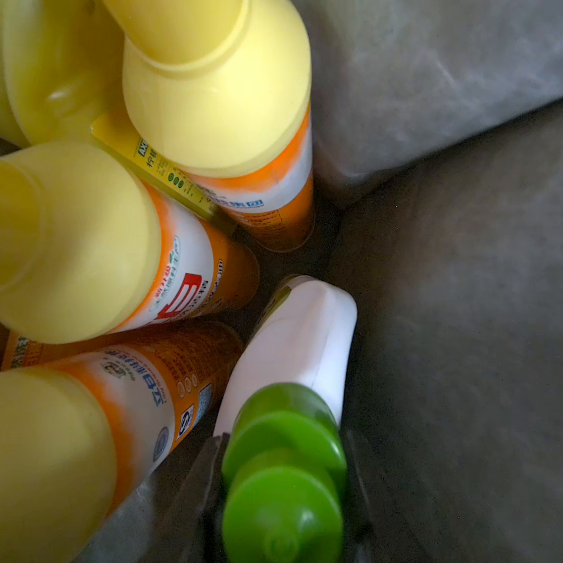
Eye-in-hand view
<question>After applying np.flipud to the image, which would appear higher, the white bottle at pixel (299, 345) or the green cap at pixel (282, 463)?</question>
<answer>The green cap.</answer>
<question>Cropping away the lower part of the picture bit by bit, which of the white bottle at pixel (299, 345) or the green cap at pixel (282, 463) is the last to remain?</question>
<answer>The white bottle.</answer>
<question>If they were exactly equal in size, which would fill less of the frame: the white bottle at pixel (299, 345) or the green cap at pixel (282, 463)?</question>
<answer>The white bottle.</answer>
